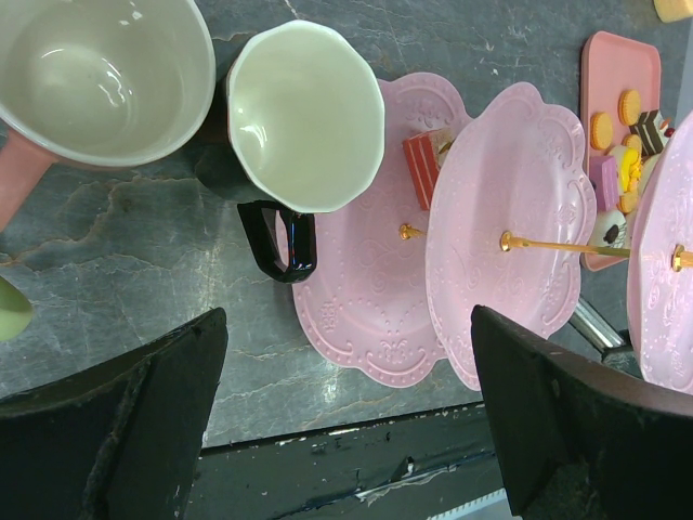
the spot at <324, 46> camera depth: 19 centimeters
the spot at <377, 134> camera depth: 21 centimeters
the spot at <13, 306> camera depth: 16 centimeters
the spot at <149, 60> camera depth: 21 centimeters
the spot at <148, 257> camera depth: 26 centimeters
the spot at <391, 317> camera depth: 38 centimeters
